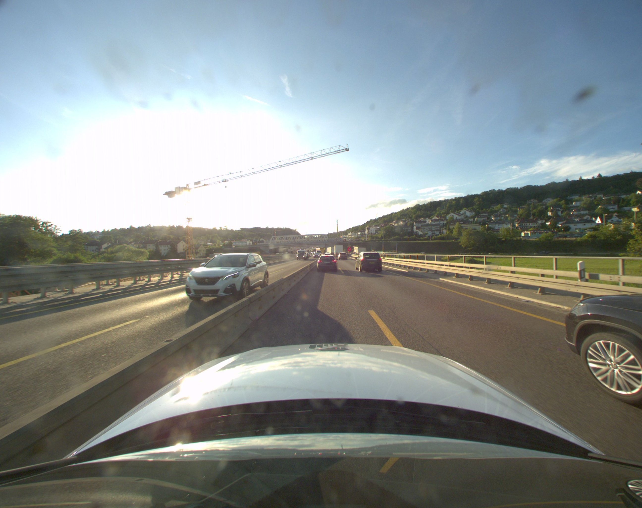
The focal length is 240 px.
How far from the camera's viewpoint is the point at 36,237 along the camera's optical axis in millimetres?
61224

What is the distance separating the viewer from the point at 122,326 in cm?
519

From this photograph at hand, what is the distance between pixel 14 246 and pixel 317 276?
292 ft

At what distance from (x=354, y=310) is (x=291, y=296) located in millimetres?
3115

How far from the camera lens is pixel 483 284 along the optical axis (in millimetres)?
10473

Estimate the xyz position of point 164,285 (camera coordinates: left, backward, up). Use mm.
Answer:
(8366, -12491, -1673)

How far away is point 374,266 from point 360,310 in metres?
12.6

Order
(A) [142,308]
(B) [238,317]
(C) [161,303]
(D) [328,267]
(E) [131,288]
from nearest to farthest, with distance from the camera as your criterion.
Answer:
1. (B) [238,317]
2. (A) [142,308]
3. (C) [161,303]
4. (E) [131,288]
5. (D) [328,267]

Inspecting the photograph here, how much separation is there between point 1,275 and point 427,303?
12.9 metres

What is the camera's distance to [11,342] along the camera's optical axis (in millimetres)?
4342

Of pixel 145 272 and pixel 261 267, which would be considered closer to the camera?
pixel 261 267

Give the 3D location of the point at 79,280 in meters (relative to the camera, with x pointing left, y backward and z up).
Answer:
(9.83, -9.61, -1.12)

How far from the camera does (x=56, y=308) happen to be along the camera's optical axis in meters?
7.20

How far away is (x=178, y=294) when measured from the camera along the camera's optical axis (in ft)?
31.0

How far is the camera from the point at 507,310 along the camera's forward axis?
617cm

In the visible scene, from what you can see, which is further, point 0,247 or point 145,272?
point 0,247

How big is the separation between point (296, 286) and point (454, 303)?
21.5 feet

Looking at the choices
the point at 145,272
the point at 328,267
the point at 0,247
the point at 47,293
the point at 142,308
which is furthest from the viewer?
the point at 0,247

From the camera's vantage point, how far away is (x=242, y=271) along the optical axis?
8.65 metres

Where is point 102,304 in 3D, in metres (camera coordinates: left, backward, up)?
(7.10, -7.65, -1.62)

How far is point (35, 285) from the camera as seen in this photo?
8.14 metres

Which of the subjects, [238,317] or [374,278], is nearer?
[238,317]

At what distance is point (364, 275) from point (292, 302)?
9636 millimetres
